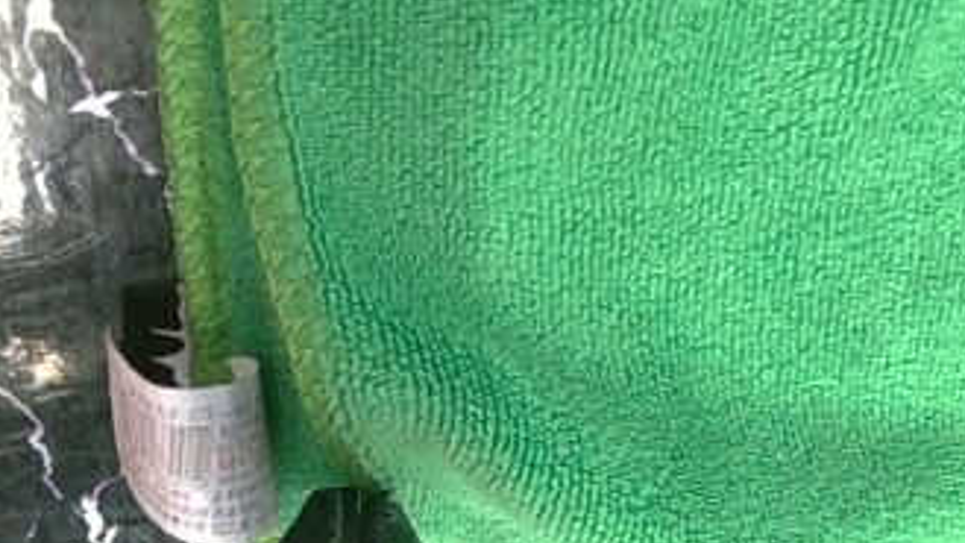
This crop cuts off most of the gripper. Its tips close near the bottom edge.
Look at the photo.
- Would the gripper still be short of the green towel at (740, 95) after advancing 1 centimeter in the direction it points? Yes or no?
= yes
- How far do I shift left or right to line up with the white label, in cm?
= 2.1 to the left
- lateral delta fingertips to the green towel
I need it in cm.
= 4.2 to the right
